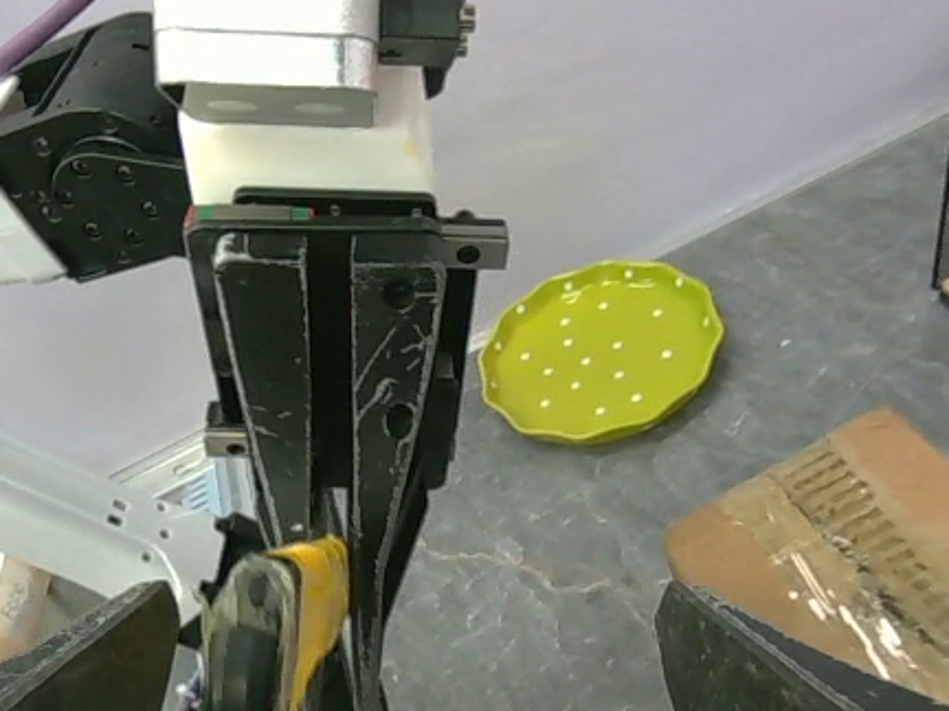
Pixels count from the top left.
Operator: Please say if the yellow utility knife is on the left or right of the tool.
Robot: Easy: left.
